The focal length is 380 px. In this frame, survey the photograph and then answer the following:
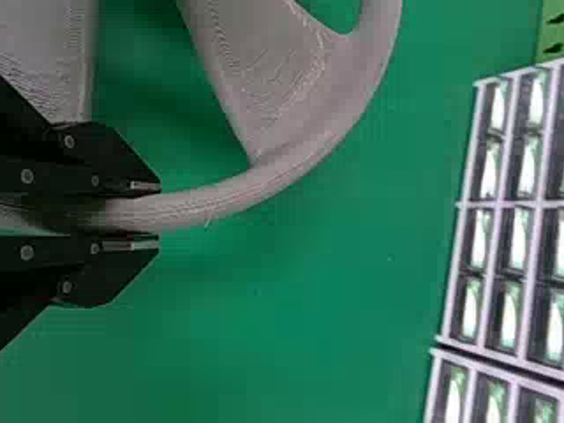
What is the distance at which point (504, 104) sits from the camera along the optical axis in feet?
1.391

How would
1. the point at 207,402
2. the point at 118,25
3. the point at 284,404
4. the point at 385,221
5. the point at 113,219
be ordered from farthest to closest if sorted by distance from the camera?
the point at 385,221, the point at 284,404, the point at 207,402, the point at 118,25, the point at 113,219

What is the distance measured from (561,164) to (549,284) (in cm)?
12.3

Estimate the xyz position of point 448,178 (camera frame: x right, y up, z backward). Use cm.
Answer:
(20.0, 3.9, -44.2)

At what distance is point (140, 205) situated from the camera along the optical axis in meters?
0.136

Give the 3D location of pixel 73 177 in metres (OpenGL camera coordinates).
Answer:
(-0.059, 0.010, -0.114)

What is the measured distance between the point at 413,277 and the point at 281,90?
300mm

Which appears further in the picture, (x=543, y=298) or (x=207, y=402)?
(x=543, y=298)

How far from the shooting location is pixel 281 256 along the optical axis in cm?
32.6

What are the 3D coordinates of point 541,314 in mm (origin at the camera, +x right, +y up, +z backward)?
(249, -99, -343)

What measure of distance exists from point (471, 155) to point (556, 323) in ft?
0.689

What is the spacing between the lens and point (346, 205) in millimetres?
362

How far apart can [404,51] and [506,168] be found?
0.172 metres

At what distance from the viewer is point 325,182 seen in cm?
34.9

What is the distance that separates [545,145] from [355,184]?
209mm

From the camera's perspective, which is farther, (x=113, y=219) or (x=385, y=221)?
(x=385, y=221)

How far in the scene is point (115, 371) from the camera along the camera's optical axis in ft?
0.865

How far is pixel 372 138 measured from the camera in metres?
0.378

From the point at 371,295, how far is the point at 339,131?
0.248m

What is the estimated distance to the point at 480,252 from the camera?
0.407 meters

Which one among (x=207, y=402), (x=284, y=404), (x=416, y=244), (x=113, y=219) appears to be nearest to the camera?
(x=113, y=219)

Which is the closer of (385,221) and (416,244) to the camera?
(385,221)

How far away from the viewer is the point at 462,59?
1.487ft
